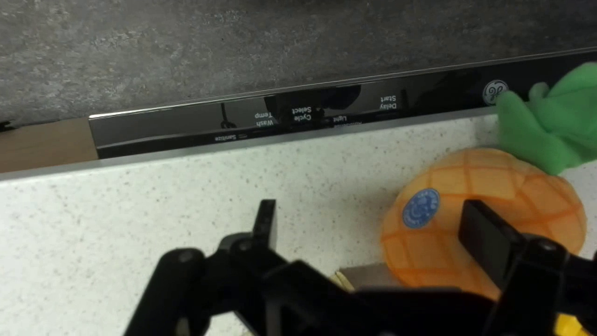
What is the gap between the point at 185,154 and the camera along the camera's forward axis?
0.214 meters

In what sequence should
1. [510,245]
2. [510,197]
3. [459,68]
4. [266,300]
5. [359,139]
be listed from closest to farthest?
[266,300] < [510,245] < [510,197] < [359,139] < [459,68]

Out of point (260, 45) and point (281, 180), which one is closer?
point (281, 180)

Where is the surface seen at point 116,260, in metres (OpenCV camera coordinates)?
(-0.122, 0.061, 0.228)

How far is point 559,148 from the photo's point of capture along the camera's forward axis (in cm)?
17.3

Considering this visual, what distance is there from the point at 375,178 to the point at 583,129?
0.109 metres

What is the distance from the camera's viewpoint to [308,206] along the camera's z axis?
0.224m

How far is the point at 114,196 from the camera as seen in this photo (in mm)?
215

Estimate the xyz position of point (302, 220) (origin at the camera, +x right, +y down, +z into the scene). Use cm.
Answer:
(0.2, 3.4, 22.7)

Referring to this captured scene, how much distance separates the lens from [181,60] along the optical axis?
104.8 cm

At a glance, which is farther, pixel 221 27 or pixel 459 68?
pixel 221 27

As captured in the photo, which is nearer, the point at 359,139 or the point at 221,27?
the point at 359,139

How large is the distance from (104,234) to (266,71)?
918mm

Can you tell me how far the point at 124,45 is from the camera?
3.370 ft

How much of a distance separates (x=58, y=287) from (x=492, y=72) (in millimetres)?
352

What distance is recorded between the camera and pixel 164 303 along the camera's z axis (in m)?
0.089

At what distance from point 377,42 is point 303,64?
23.9cm

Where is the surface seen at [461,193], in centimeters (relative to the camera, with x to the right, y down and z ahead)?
(8.0, 1.2, 17.1)

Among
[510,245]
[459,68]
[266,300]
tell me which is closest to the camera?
[266,300]

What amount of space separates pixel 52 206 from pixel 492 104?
0.323 metres

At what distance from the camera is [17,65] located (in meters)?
1.030

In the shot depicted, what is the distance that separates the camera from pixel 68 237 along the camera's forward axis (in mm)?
221

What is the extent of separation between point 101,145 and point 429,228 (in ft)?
0.807
